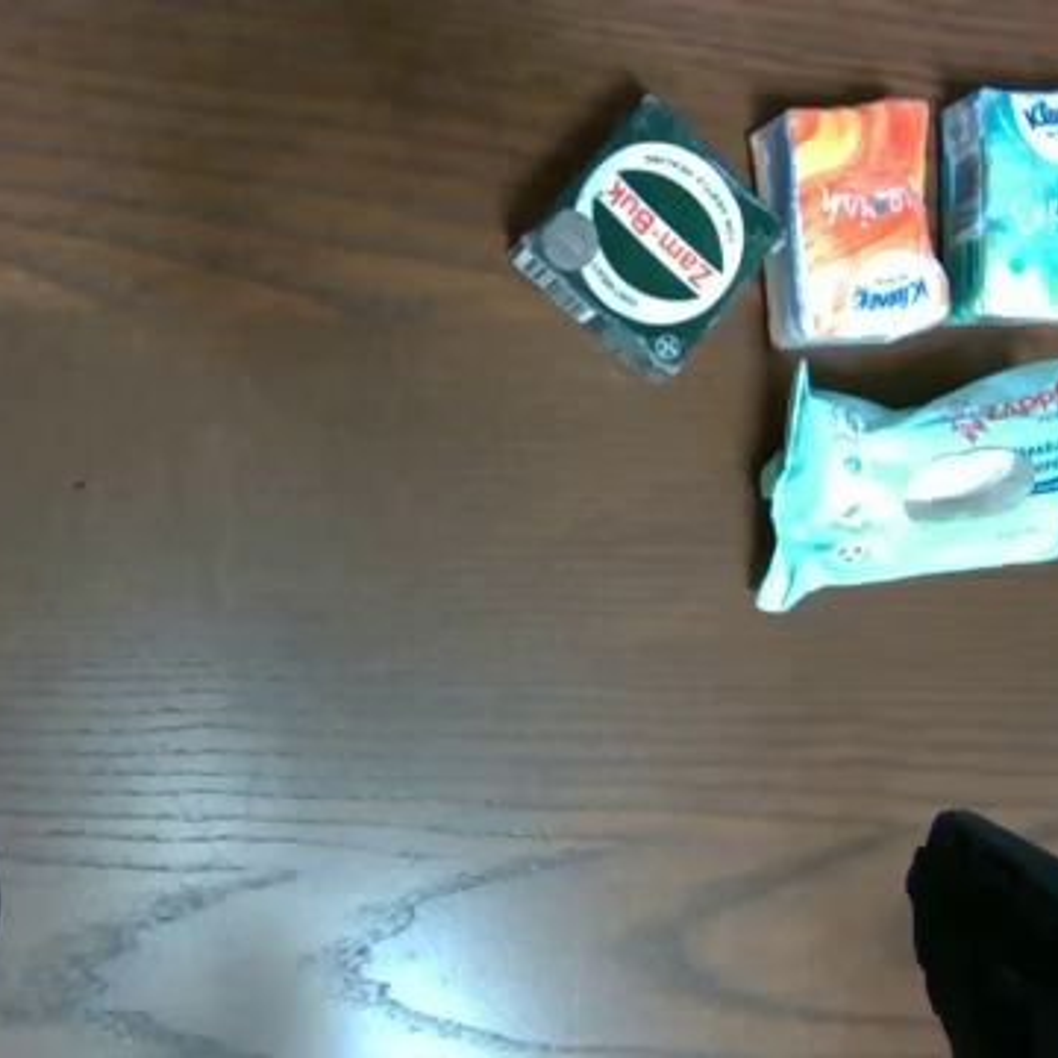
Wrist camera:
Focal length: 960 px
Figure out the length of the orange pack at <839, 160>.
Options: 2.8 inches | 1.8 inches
2.8 inches
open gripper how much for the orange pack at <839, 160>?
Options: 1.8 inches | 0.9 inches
1.8 inches
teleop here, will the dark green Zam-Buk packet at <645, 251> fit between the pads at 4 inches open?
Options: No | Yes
Yes
